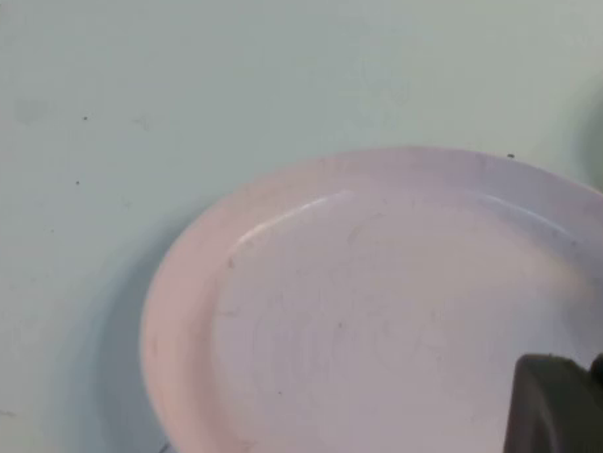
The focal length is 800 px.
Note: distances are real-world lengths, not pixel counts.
direct distance the point at (403,73)–the point at (471,75)	3.4 cm
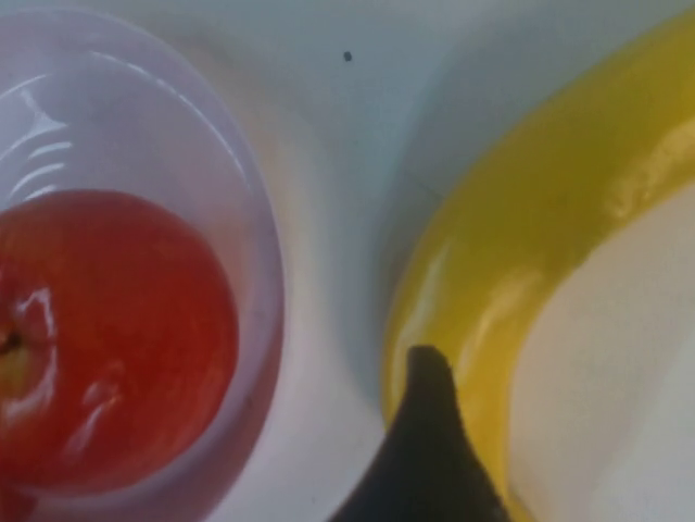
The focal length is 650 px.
direct distance the point at (58,285)–the point at (381,241)	9.2 cm
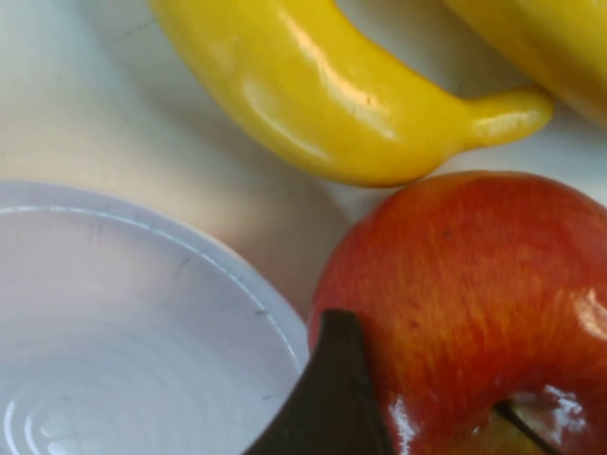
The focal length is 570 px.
direct distance the point at (232,263)–the point at (255,95)	5.9 cm
